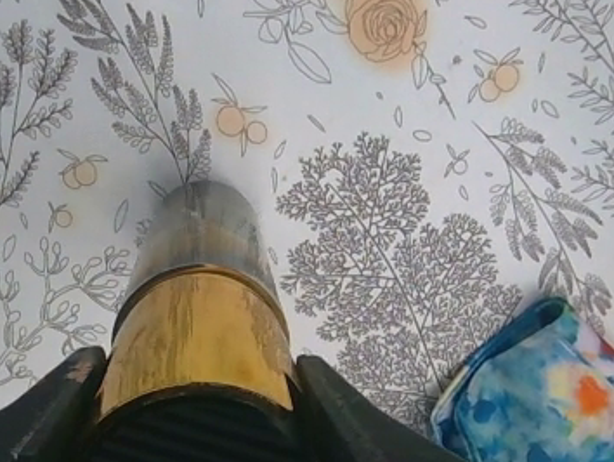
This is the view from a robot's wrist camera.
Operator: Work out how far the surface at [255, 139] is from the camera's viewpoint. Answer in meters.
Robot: 0.268 meters
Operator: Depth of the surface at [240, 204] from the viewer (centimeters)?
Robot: 26.3 centimeters
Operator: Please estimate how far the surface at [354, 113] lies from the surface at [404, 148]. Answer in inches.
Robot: 1.0 inches
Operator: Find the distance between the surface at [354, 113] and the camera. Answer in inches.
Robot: 10.7 inches
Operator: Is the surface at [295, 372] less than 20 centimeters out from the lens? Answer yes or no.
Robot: yes
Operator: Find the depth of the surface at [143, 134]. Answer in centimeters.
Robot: 26.1 centimeters
